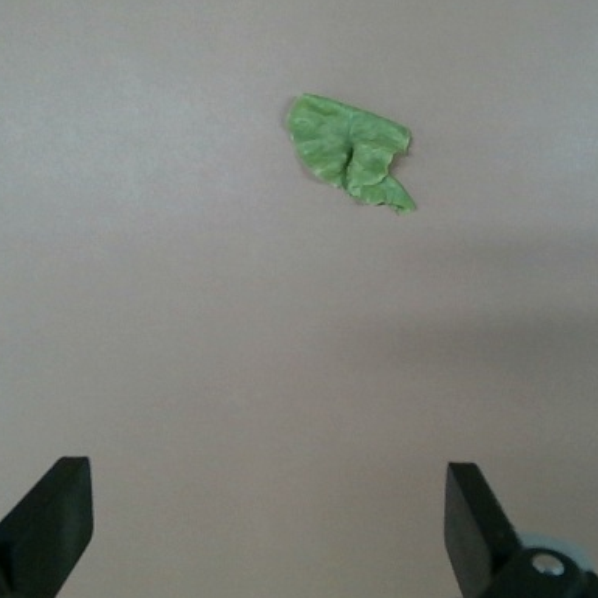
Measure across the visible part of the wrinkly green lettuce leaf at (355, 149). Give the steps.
Physical size ≈ 7.6 cm
Endpoints: (342, 188), (369, 112)
Size in pixels = √((369 − 342)² + (188 − 112)²) = 81 px
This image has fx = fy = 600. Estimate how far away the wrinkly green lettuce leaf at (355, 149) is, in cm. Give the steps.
Depth = focal length × physical size ÷ size in pixels = 600 × 7.6 ÷ 81 = 56.3 cm
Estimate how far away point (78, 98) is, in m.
0.59
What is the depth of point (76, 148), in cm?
59.3
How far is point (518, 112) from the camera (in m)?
0.58
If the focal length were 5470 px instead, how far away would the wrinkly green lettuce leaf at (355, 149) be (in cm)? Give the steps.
Depth = focal length × physical size ÷ size in pixels = 5470 × 7.6 ÷ 81 = 513.2 cm
